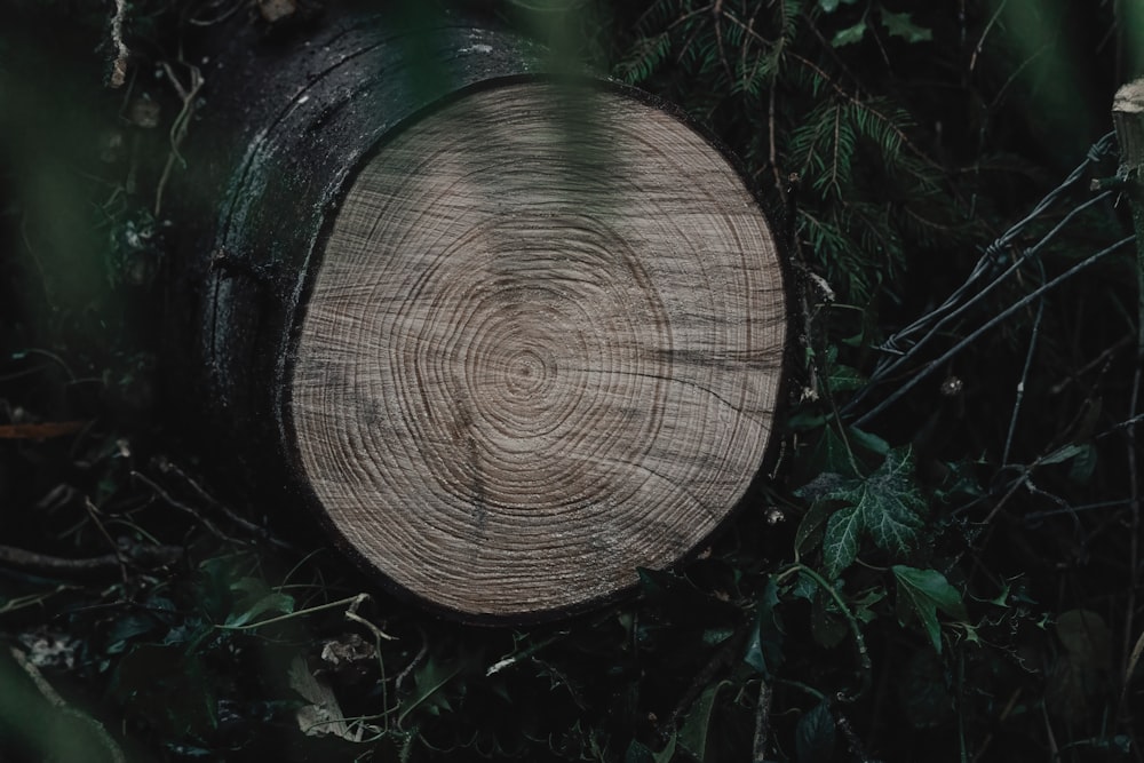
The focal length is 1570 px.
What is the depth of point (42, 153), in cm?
114.4
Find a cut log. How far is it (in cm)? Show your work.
Position in the image: (484, 318)
Edge pixels: (209, 80), (736, 506)
Size in the image = sqrt((736 - 209)**2 + (506 - 80)**2) = 678 px
Physical size ~ 40.5 cm
Distance from the camera = focal length * physical size / size in the image = 1570 * 40.5 / 678 = 93.8 cm
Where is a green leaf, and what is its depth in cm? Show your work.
Position in the image: (867, 510)
Edge pixels: (799, 542), (915, 484)
Size in the image = sqrt((915 - 799)**2 + (542 - 484)**2) = 130 px
Physical size ~ 8.3 cm
Distance from the camera = focal length * physical size / size in the image = 1570 * 8.3 / 130 = 100.2 cm
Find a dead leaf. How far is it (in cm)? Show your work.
Position in the image: (318, 706)
Edge pixels: (291, 662), (349, 740)
Size in the image = sqrt((349 - 291)**2 + (740 - 662)**2) = 97 px
Physical size ~ 6.4 cm
Distance from the camera = focal length * physical size / size in the image = 1570 * 6.4 / 97 = 103.6 cm
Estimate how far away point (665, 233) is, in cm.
94.1
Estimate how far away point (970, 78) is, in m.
1.193
